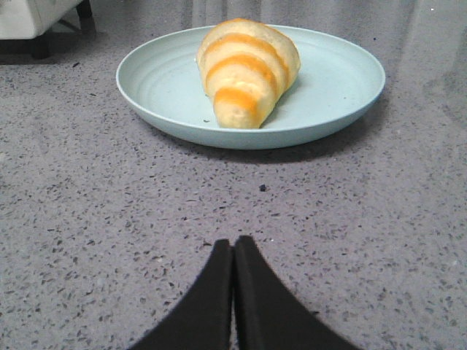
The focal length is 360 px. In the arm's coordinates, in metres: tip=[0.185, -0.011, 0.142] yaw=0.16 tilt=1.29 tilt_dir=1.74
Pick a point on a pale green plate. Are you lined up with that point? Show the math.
Pale green plate: pixel (332, 87)
Going straight down, the gripper lands at: (242, 329)
Error right in the image ≈ 0.082 m
Error up in the image ≈ 0.202 m
Image right, in the arm's axes = (cos(yaw), sin(yaw)) = (cos(0.16), sin(0.16)) = (0.987, 0.159)
Image up, in the arm's axes = (-sin(yaw), cos(yaw)) = (-0.159, 0.987)
Move = error right × image right + error up × image up = 0.082 × (0.987, 0.159) + 0.202 × (-0.159, 0.987) = (0.049, 0.212) m
Target = tip + move = (0.185, -0.011) + (0.049, 0.212) = (0.234, 0.201) m
Length of the move = √(0.049² + 0.212²) = 0.218 m
Lined up (within 0.02 m)? 0.218 ≥ 0.02, so no
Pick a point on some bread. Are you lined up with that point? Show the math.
Bread: pixel (244, 69)
Going straight down, the gripper lands at: (242, 329)
Error right in the image ≈ 0.009 m
Error up in the image ≈ 0.165 m
Image right, in the arm's axes = (cos(yaw), sin(yaw)) = (cos(0.16), sin(0.16)) = (0.987, 0.159)
Image up, in the arm's axes = (-sin(yaw), cos(yaw)) = (-0.159, 0.987)
Move = error right × image right + error up × image up = 0.009 × (0.987, 0.159) + 0.165 × (-0.159, 0.987) = (-0.017, 0.164) m
Target = tip + move = (0.185, -0.011) + (-0.017, 0.164) = (0.168, 0.153) m
Length of the move = √((-0.017)² + 0.164²) = 0.165 m
Lined up (within 0.02 m)? 0.165 ≥ 0.02, so no
